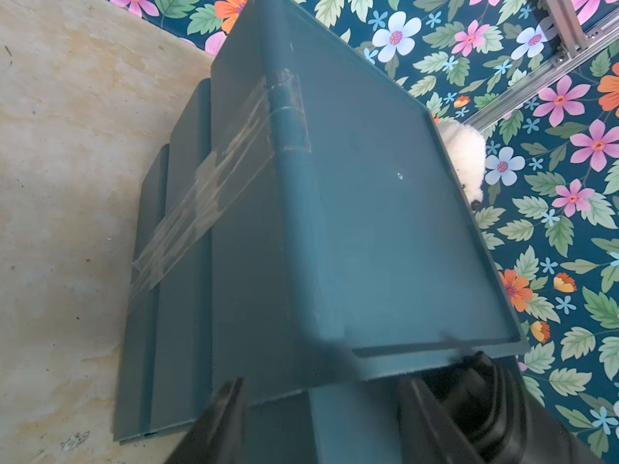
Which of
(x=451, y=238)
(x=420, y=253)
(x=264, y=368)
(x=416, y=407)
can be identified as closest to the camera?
(x=416, y=407)

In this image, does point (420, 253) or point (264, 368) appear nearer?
point (264, 368)

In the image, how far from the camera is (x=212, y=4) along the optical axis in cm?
45.3

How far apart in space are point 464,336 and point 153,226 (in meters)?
0.229

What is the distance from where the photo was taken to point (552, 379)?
0.640 metres

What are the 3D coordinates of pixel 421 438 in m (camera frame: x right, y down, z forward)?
(0.024, 0.042, 0.072)

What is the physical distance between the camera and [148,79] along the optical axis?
1.303 feet

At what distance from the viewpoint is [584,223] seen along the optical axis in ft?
2.022

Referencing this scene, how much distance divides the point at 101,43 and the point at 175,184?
26.0cm

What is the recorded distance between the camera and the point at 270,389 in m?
0.116

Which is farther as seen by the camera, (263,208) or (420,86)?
(420,86)

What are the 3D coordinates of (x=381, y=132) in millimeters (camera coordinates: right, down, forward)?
(46, -60, 205)

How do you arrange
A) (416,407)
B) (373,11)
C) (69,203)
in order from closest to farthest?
(416,407) → (69,203) → (373,11)

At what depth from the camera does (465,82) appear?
0.676 meters

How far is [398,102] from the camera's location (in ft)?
0.801

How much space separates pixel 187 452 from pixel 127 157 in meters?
0.327

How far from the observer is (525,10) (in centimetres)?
55.1

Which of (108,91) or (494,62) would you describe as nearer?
(108,91)

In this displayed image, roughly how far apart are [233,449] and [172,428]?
0.368ft

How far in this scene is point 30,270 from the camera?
0.253 metres

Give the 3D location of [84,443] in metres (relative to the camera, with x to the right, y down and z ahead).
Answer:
(-0.149, 0.131, 0.235)

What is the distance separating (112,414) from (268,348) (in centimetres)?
19.9

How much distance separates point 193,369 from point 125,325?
14.1cm
